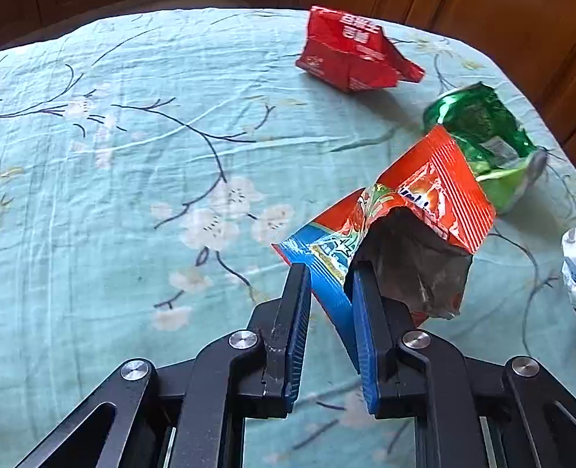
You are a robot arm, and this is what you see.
Of the two, pixel (207,277) and pixel (277,307), the one nearest the camera is pixel (277,307).
In this image, the depth of the orange snack wrapper at (403,218) is roughly 10.9 cm.
Looking through the camera, pixel (135,319) is about 14.1 cm away.
Between pixel (57,182) and pixel (430,339), the greater distance from the camera belongs to pixel (57,182).
Pixel (279,274) sits 16.2 cm from the camera.
The distance from the camera to pixel (270,277) comes out to 16.0 cm.
